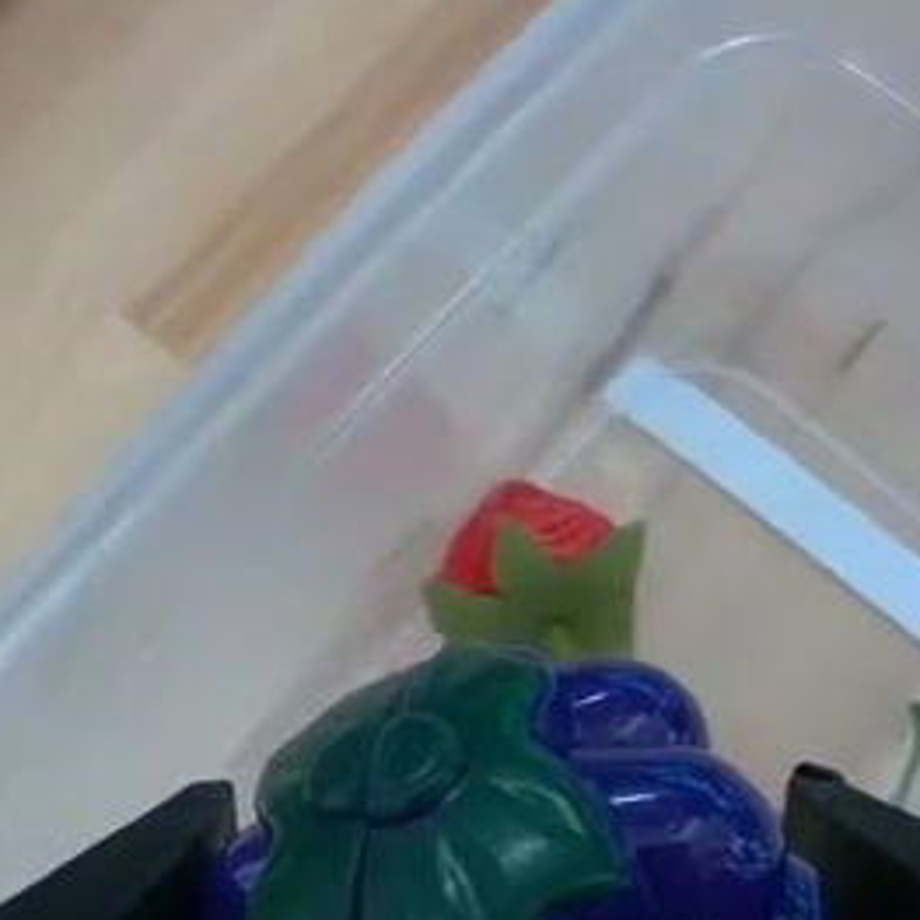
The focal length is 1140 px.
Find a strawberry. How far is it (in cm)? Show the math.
Location: (529, 585)
Edge pixels: (447, 553), (633, 583)
Span in pixels = √((633 - 447)² + (583 - 553)²) = 188 px
Actual span ≈ 2.7 cm
Depth = focal length × actual span / span in pixels = 1140 × 2.7 / 188 = 16.4 cm
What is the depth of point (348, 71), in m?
0.215
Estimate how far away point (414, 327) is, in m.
0.205
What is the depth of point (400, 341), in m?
0.204
